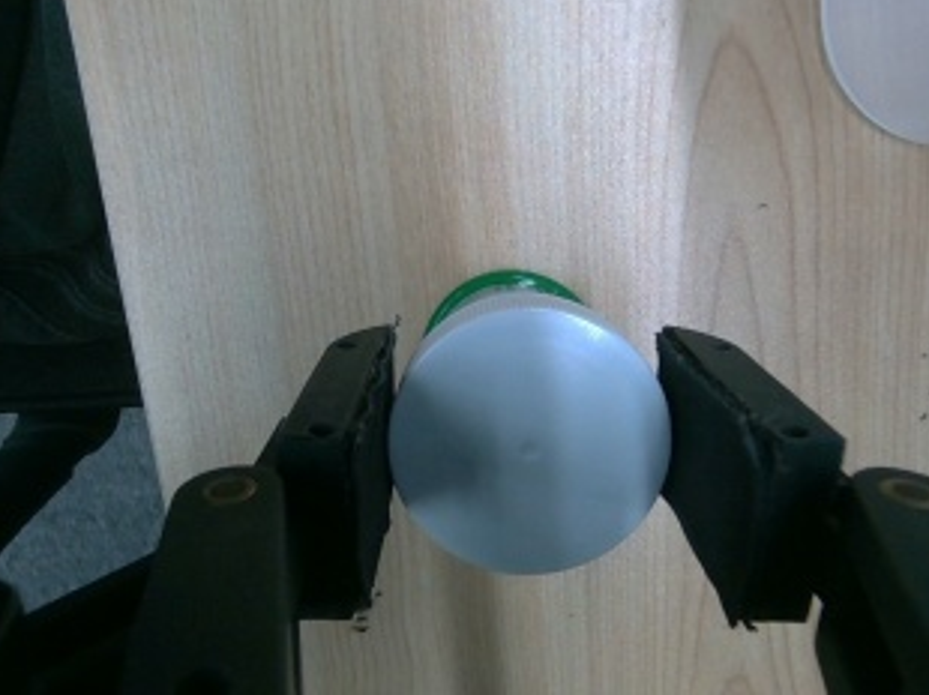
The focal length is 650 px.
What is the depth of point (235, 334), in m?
0.142
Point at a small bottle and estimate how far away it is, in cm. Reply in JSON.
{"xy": [528, 417], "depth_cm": 8.7}
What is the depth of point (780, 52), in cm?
12.8
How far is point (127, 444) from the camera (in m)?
0.755
